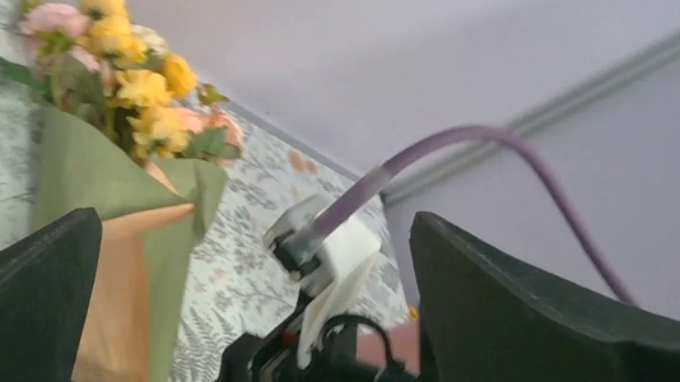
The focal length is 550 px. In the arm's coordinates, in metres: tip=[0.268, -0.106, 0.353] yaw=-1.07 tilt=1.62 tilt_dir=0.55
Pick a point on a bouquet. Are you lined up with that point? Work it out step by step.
Bouquet: pixel (141, 134)
Where the gripper would land if it went straight down: below the picture
Offset right in the picture ≈ 0.104 m
Offset up in the picture ≈ 0.318 m
Picture right, in the arm's axes = (cos(yaw), sin(yaw)) = (cos(-1.07), sin(-1.07)) = (0.480, -0.877)
Picture up, in the arm's axes = (-sin(yaw), cos(yaw)) = (0.877, 0.480)
Move = offset right × picture right + offset up × picture up = 0.104 × (0.480, -0.877) + 0.318 × (0.877, 0.480) = (0.329, 0.061) m
Target = tip + move = (0.268, -0.106) + (0.329, 0.061) = (0.597, -0.045) m
Length of the move = √(0.329² + 0.061²) = 0.335 m
Lined up (within 0.02 m)? 0.335 ≥ 0.02, so no
